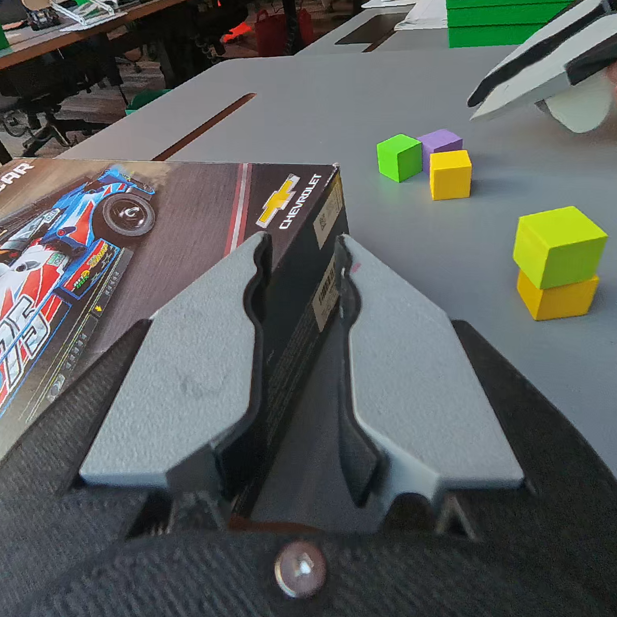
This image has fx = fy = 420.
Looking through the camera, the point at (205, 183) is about 9.0 inches away.
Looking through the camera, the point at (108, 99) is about 128.2 inches away.
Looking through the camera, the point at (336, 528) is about 6.6 inches away.
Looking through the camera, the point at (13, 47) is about 53.9 inches away.
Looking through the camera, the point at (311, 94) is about 20.0 inches away.
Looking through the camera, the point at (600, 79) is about 10.0 inches away.
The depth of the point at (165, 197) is 8.9 inches.
